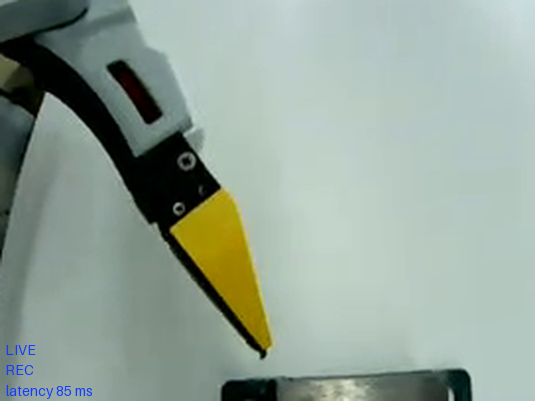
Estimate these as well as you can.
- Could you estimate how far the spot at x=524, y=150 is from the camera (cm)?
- About 27.4 cm.
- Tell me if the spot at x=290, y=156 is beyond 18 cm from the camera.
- Yes.
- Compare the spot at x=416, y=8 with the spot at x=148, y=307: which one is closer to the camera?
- The spot at x=148, y=307 is the nearer one.
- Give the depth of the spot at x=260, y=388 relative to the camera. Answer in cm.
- Maybe 20.3 cm.
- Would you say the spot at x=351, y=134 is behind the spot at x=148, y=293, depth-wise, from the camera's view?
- Yes.
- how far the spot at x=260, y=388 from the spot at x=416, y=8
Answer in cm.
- Around 34.5 cm, point to point.
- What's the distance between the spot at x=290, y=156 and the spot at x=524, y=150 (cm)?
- About 18.0 cm apart.
